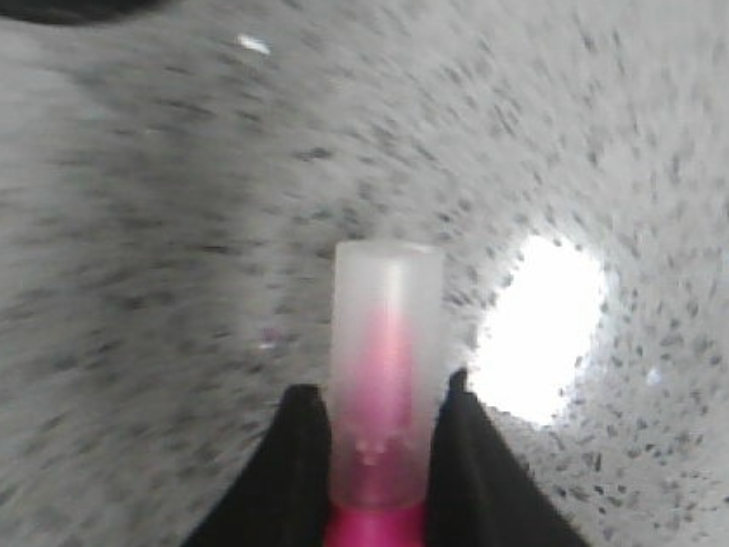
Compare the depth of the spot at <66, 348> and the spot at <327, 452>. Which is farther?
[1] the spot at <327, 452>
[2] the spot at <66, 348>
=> 2
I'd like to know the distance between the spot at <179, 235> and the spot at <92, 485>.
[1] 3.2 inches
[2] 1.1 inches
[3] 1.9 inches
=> 3
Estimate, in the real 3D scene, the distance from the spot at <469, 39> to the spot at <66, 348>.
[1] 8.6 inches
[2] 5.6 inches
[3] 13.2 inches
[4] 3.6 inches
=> 4
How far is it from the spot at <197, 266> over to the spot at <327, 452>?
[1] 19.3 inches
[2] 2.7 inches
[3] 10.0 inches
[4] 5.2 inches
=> 2
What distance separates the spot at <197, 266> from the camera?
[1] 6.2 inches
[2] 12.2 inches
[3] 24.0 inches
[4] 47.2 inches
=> 1
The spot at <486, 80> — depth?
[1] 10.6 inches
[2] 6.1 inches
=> 2
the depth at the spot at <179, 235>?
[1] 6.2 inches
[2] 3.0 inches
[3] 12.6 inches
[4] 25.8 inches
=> 1
